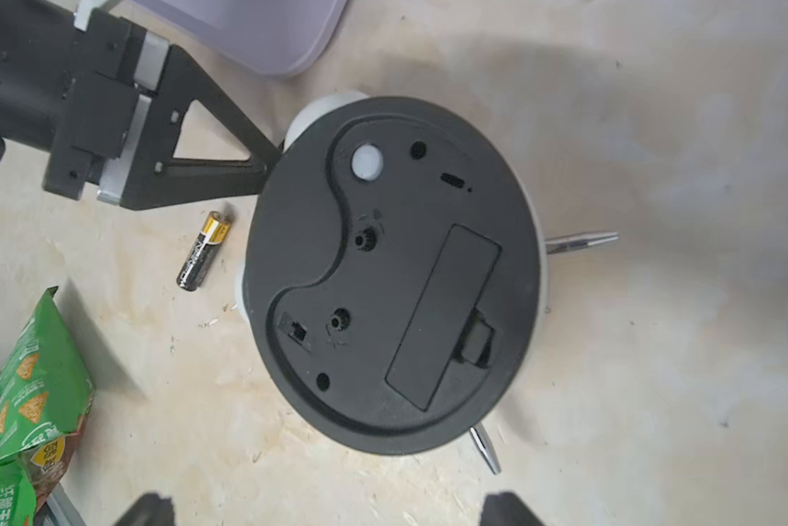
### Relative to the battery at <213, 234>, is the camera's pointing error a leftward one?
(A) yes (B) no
B

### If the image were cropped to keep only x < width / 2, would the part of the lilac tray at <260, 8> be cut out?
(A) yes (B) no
B

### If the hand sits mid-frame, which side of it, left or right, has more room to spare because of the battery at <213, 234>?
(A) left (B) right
B

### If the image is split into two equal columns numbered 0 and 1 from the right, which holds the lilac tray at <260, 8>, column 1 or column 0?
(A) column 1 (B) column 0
A

